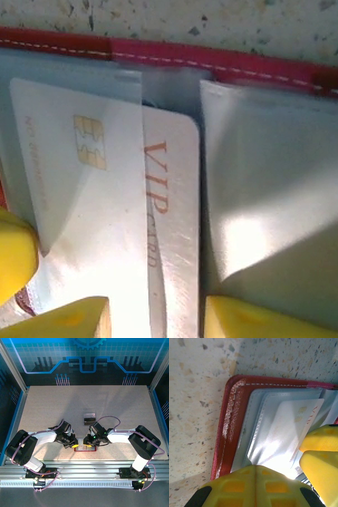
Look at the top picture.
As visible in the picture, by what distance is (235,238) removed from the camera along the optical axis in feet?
0.272

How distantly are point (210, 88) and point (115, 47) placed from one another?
2.5cm

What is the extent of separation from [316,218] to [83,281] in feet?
0.240

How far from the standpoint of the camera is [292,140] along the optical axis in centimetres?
6.9

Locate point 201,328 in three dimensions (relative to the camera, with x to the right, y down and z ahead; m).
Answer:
(0.007, 0.036, 0.099)

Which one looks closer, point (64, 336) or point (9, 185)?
point (64, 336)

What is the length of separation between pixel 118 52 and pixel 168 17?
0.013 meters

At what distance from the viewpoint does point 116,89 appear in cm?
8.7

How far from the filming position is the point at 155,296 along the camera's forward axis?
0.340 feet

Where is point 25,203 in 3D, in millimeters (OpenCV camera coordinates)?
(-42, 10, 127)

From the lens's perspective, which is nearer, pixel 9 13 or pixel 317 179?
pixel 317 179

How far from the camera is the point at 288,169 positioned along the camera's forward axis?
0.235 ft

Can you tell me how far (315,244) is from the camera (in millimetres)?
74

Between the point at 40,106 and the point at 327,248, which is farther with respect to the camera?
the point at 40,106

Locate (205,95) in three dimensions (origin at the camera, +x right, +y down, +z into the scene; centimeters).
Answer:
(0.6, -1.3, 7.5)

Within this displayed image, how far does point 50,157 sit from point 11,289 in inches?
1.55

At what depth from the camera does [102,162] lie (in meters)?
0.097

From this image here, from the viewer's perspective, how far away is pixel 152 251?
98 mm

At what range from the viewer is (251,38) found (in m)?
0.071

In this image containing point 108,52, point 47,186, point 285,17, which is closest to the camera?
point 285,17

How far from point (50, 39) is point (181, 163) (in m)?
0.045

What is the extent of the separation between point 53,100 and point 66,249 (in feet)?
0.142

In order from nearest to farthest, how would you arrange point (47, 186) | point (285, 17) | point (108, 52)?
point (285, 17) < point (108, 52) < point (47, 186)
